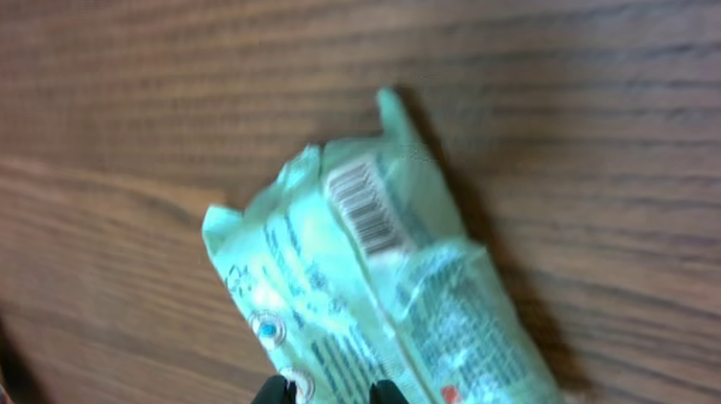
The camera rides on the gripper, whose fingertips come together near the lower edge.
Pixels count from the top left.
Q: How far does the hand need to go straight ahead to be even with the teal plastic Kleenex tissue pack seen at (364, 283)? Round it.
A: 2 cm.
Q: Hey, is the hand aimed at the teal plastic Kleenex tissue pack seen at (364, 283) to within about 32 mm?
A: Yes.
